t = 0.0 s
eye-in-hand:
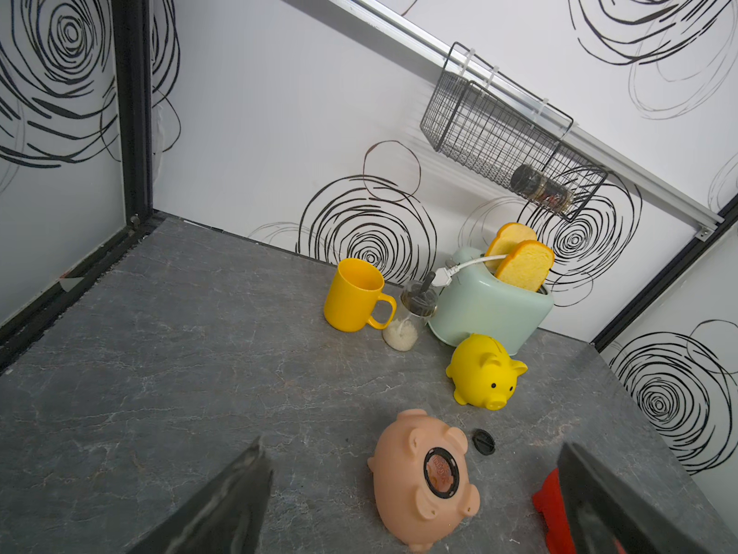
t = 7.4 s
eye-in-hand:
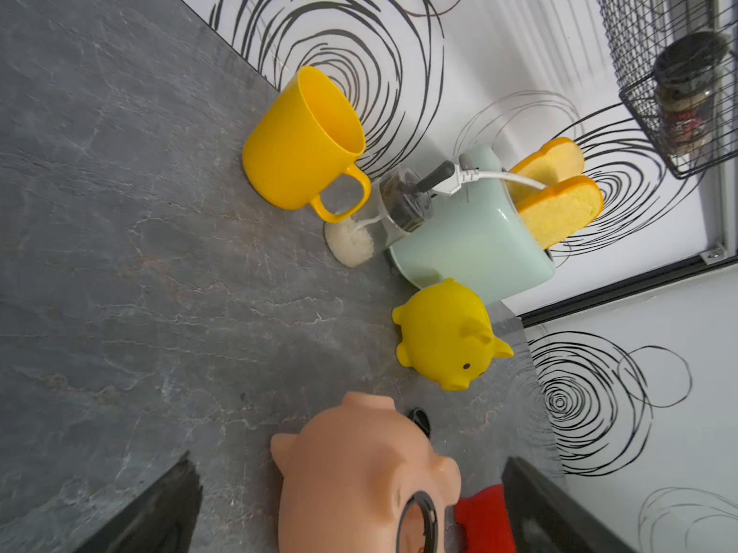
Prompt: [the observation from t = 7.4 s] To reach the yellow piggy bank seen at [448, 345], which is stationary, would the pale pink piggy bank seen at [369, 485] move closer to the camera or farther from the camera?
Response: Farther.

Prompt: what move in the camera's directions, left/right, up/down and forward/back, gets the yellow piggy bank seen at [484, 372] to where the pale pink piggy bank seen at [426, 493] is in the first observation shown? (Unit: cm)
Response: 10.0 cm to the left, then 5.7 cm down, then 18.7 cm back.

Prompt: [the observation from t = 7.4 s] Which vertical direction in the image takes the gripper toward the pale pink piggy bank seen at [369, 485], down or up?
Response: Down.

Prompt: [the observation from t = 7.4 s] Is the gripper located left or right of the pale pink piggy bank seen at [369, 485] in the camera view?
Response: Left.

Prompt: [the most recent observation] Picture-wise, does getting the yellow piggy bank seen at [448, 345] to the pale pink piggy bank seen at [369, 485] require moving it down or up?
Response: Down.

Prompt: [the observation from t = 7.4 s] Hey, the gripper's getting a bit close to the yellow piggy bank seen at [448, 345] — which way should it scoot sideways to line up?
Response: Right.

